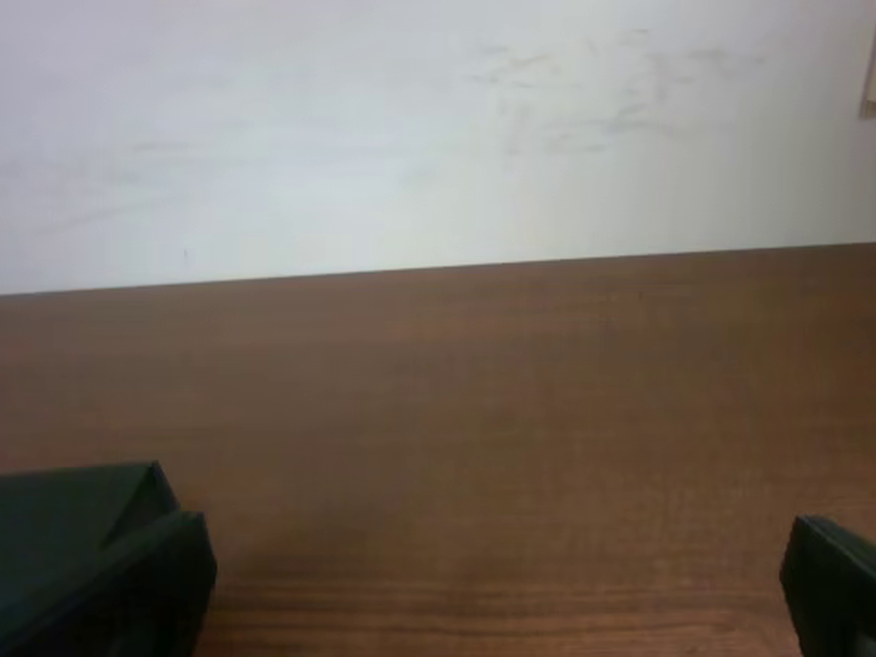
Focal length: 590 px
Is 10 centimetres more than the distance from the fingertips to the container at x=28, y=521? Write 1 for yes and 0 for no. 0
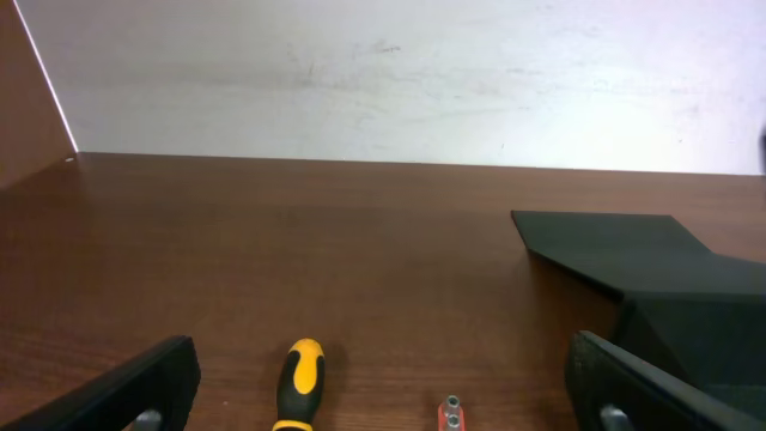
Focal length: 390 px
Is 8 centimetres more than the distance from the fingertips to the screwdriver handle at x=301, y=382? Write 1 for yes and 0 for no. 0
